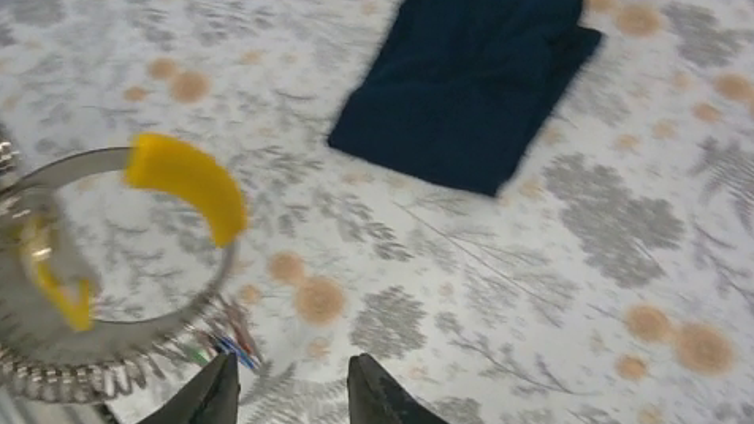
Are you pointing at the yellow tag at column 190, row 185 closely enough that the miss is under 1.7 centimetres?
No.
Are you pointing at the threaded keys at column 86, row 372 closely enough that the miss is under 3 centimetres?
No.
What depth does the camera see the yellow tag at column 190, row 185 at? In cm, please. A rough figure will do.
Around 19 centimetres.
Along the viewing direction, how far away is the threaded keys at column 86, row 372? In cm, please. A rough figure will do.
Around 19 centimetres.
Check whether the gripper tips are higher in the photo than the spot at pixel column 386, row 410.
Yes.
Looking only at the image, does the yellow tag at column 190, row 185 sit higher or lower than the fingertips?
Higher.
